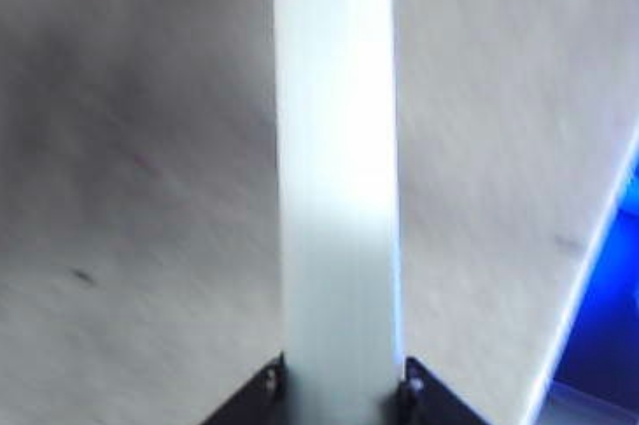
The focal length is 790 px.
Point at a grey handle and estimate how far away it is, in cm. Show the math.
Position in the image: (337, 154)
Edges: (281, 225), (398, 222)
Size in pixels = sqrt((398 - 281)^2 + (225 - 222)^2) = 117 px
Physical size ≈ 1.7 cm
Distance from the camera = focal length * physical size / size in pixels = 790 * 1.7 / 117 = 11.5 cm
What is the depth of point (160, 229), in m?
0.260
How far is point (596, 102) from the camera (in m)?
0.244
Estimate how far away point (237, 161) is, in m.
0.257
